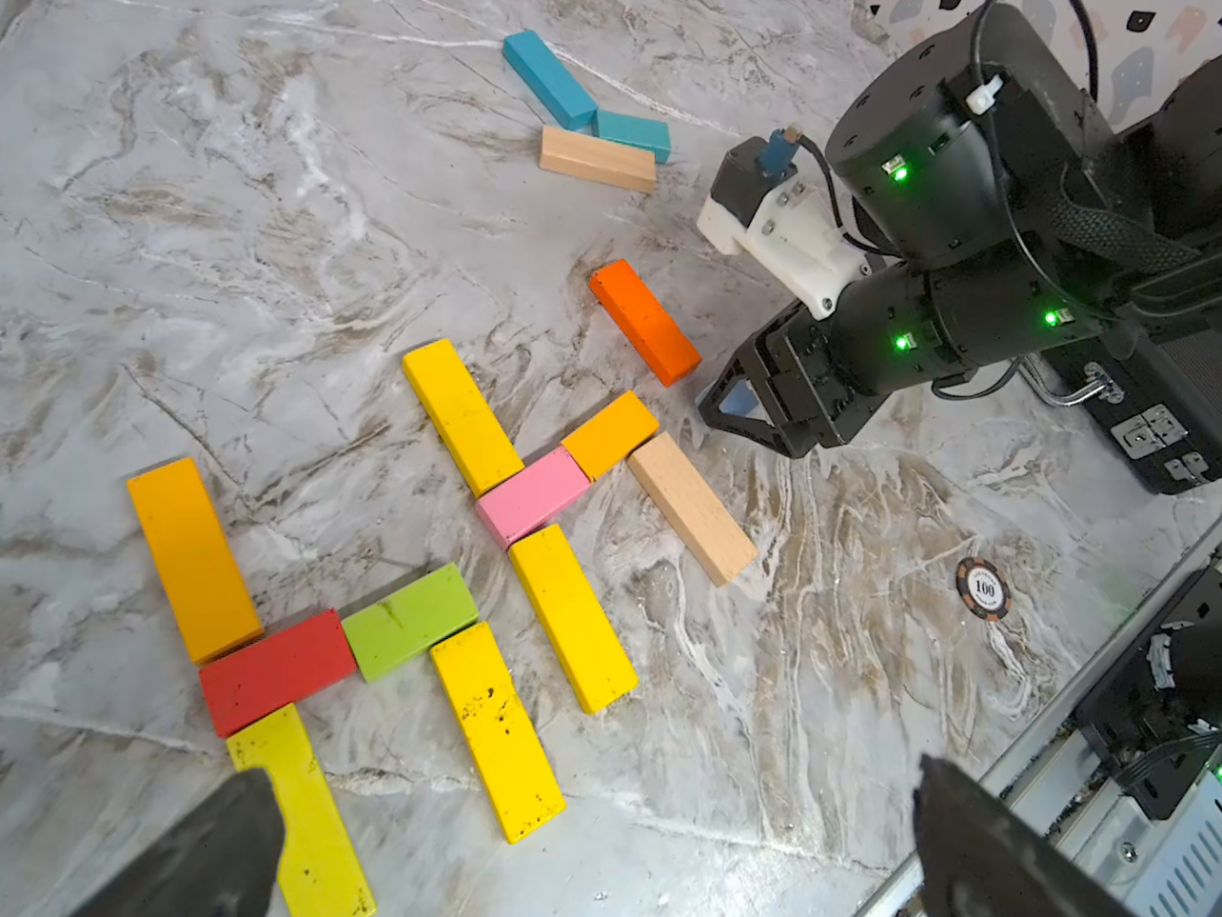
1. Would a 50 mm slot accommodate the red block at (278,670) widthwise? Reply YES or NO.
YES
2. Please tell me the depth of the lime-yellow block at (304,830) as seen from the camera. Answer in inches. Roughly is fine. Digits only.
11
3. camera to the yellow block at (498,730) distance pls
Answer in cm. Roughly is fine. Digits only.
30
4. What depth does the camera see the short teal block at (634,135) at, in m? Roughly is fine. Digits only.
0.51
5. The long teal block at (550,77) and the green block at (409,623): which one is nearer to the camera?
green block
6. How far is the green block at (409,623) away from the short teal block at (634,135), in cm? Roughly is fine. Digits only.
39
